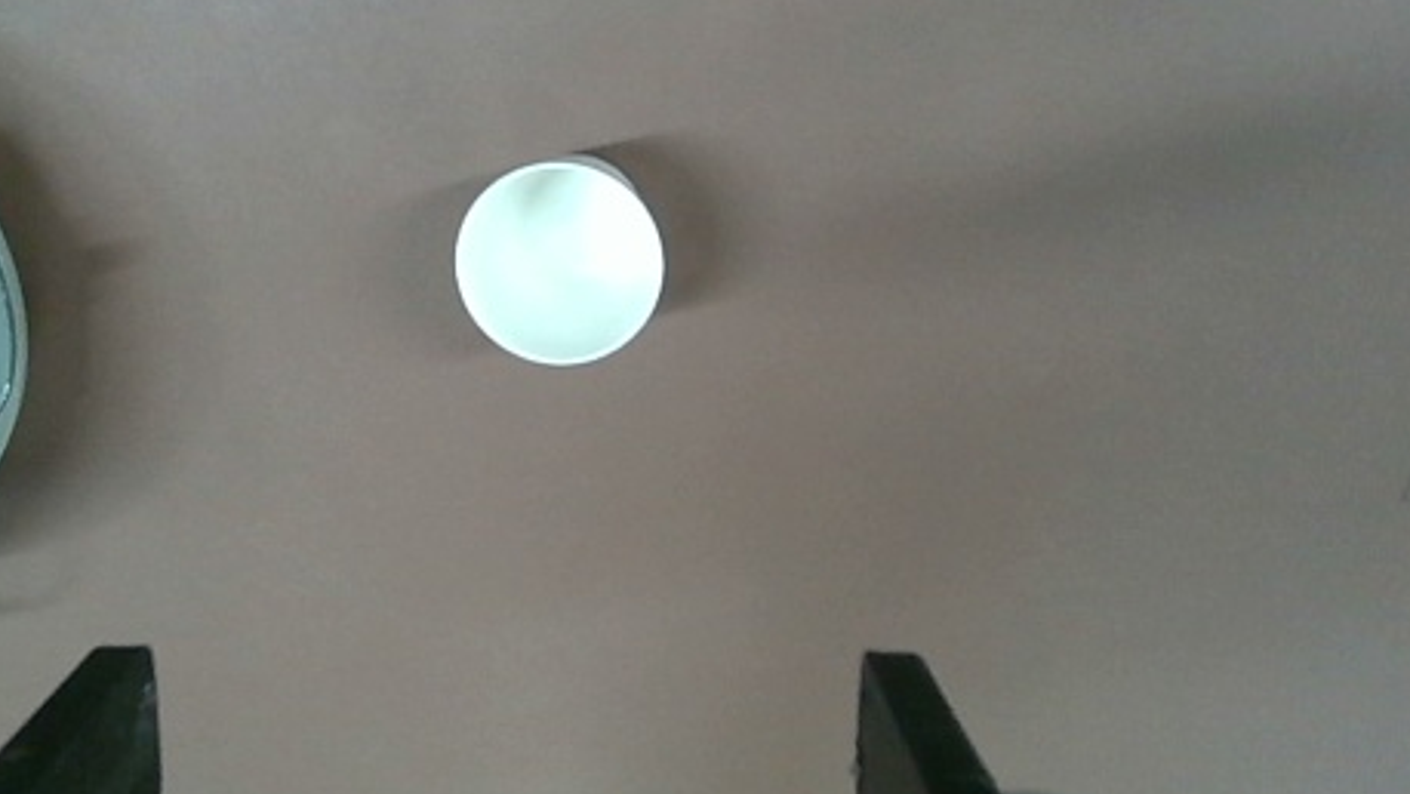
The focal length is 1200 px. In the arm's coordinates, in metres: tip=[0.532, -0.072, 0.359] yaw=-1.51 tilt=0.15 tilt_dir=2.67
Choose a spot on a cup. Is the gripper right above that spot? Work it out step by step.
Cup: pixel (561, 238)
Spot straight below the gripper: (618, 237)
Offset right in the image ≈ -0.024 m
Offset up in the image ≈ -0.002 m
Image right, in the arm's axes = (cos(yaw), sin(yaw)) = (cos(-1.51), sin(-1.51)) = (0.061, -0.998)
Image up, in the arm's axes = (-sin(yaw), cos(yaw)) = (0.998, 0.061)
Move = offset right × image right + offset up × image up = -0.024 × (0.061, -0.998) + (-0.002) × (0.998, 0.061) = (-0.003, 0.024) m
Goal = tip + move = (0.532, -0.072) + (-0.003, 0.024) = (0.529, -0.048) m
Length of the move = √((-0.003)² + 0.024²) = 0.024 m
Lined up (within 0.02 m)? 0.024 ≥ 0.02, so no
